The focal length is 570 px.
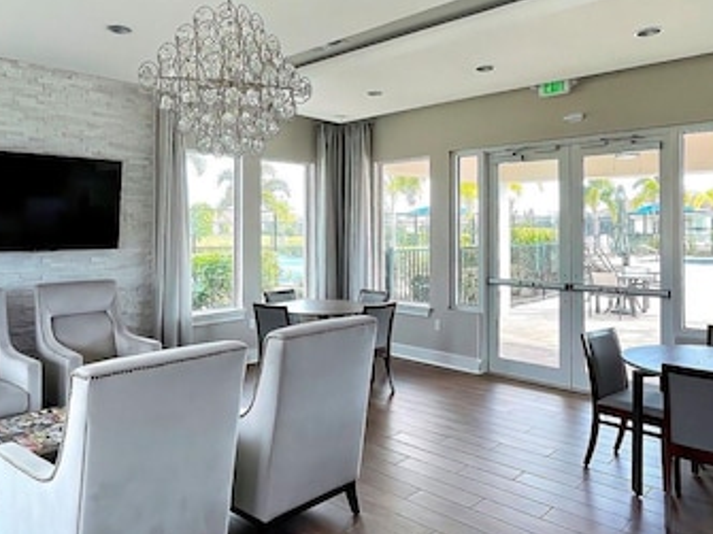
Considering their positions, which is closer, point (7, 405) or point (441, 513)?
point (441, 513)

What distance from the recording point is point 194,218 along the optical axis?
585 centimetres

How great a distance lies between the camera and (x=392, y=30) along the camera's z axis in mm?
4230

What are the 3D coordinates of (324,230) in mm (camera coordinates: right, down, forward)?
(-404, -477, 7035)

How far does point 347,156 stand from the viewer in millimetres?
6929

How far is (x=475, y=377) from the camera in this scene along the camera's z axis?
19.4 feet

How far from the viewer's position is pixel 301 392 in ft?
8.49

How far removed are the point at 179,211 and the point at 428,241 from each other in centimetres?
280

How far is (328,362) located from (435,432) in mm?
1971

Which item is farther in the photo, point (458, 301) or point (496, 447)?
point (458, 301)

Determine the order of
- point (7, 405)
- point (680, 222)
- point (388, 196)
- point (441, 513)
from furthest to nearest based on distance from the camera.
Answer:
point (388, 196) → point (680, 222) → point (7, 405) → point (441, 513)

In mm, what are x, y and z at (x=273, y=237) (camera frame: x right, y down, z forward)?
(-984, -375, 6641)

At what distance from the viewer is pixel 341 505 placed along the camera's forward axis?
322 cm

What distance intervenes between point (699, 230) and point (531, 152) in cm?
165

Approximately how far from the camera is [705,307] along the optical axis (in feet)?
15.4

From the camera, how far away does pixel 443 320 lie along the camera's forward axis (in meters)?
6.41

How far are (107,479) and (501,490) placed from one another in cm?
228

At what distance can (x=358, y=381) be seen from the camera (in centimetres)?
288

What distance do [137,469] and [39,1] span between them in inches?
110

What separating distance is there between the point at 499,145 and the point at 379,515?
398 cm

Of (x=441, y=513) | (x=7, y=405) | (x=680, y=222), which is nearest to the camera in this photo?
(x=441, y=513)

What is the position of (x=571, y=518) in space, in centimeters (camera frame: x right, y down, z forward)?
(111, 129, 309)
